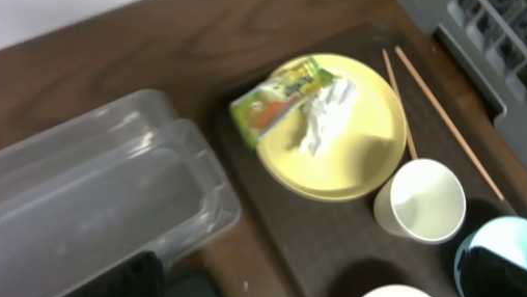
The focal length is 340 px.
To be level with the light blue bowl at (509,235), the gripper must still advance 223 millimeters.
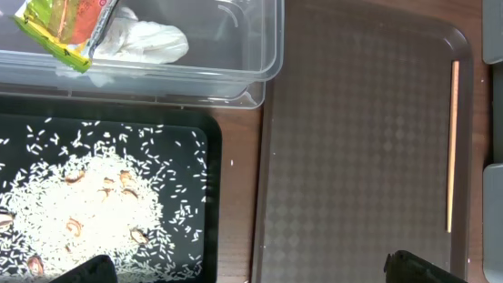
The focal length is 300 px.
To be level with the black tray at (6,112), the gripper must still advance 205 millimeters.
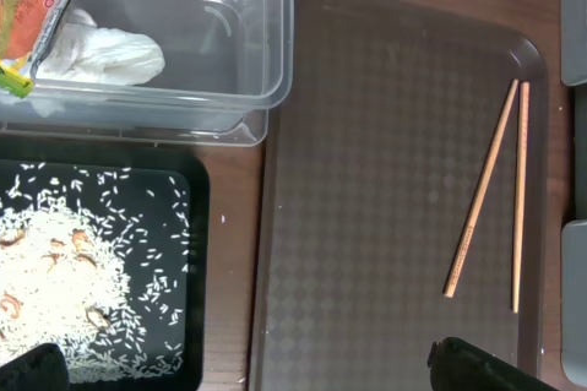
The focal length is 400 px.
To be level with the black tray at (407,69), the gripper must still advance 345 millimeters.
